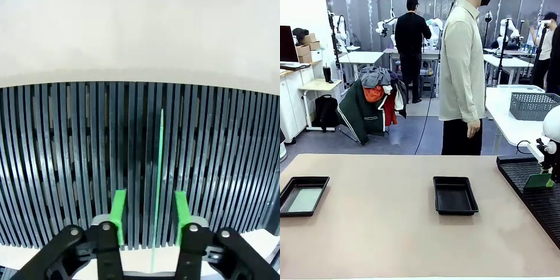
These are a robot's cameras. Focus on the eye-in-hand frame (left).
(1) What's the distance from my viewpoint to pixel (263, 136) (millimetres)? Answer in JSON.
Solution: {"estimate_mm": 196}
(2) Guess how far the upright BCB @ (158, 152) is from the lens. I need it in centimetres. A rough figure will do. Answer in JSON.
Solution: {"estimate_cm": 18}
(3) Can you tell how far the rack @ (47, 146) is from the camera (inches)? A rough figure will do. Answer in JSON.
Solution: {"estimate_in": 7}
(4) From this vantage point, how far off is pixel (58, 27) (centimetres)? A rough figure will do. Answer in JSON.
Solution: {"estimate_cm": 16}
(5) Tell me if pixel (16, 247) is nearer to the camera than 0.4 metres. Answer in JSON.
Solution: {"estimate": true}
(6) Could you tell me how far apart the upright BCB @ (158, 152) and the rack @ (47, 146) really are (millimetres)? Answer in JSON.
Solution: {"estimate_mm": 97}
